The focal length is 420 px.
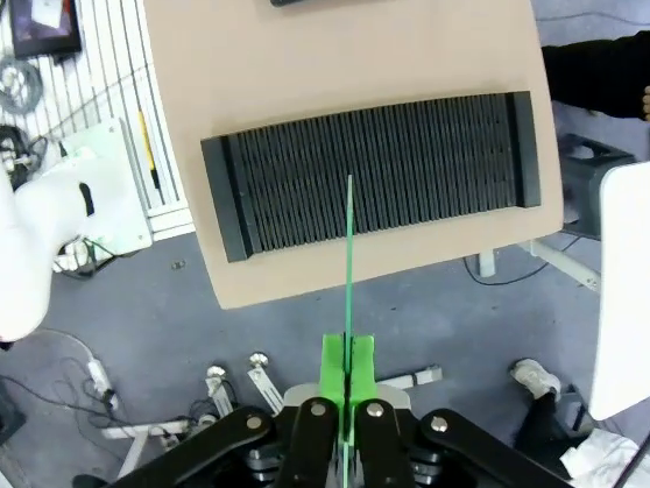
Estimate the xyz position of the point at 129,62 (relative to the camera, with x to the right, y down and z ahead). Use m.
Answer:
(-0.361, -0.334, 0.660)

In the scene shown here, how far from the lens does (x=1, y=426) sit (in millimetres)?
1641

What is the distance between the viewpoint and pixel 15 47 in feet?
1.721

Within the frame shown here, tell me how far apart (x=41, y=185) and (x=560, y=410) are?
230.7 centimetres

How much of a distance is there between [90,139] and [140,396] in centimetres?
142.7

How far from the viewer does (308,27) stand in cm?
54.8

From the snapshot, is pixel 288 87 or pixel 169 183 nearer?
pixel 288 87

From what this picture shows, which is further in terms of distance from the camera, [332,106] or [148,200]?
[148,200]

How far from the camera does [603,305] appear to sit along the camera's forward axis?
0.707 m

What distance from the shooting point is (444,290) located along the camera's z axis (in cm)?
165.1

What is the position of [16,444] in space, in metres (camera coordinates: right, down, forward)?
(-1.873, 1.197, 1.805)

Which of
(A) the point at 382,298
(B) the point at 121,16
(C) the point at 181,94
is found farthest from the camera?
(A) the point at 382,298

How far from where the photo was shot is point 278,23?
1.787 ft

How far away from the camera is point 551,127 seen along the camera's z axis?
598mm

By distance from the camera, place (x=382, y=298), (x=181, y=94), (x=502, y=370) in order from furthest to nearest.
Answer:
(x=502, y=370), (x=382, y=298), (x=181, y=94)

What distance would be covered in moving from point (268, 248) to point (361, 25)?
1.177 feet

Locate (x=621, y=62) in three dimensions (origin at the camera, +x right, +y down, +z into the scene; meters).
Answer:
(0.708, -0.441, 0.751)

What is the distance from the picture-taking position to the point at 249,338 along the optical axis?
65.36 inches

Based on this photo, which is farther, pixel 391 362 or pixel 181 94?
pixel 391 362

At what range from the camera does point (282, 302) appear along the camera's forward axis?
1.623 meters

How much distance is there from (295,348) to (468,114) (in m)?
1.318

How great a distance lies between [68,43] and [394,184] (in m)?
0.656

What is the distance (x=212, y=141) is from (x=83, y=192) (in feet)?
0.784
